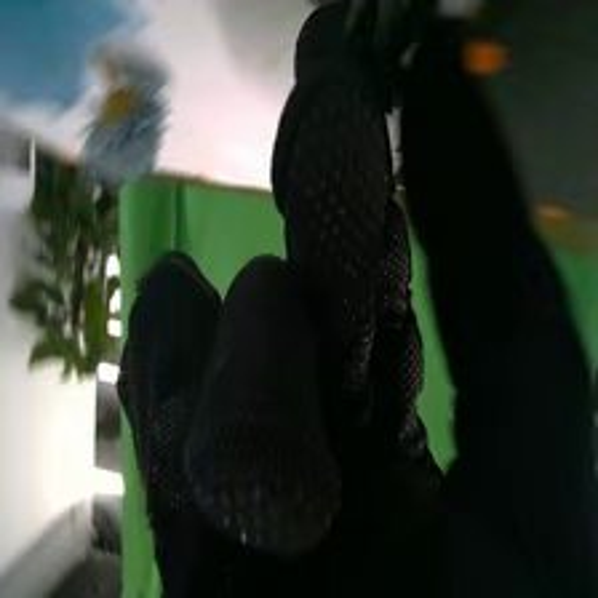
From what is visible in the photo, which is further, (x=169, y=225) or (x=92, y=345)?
(x=92, y=345)

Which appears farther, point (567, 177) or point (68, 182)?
point (68, 182)

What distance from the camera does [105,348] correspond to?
235.3 cm

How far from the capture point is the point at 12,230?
2045mm

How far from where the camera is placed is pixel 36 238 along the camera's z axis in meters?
2.19

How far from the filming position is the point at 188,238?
1261 mm

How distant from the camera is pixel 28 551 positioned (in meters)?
2.29

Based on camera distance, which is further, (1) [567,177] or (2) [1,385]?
(2) [1,385]

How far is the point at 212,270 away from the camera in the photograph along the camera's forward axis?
1245 mm

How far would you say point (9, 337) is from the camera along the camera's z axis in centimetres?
207.2

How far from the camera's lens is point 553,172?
0.410ft

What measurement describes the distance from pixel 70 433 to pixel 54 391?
0.30 meters

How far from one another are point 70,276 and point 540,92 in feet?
9.27

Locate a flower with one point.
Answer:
(124, 118)

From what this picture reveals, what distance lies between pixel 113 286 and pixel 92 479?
4.099 ft

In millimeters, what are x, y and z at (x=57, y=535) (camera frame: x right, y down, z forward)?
(-2060, 1130, 2518)

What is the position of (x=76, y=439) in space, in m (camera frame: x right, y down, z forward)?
(-1.994, 0.707, 2.638)

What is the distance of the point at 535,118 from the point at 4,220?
2817 mm
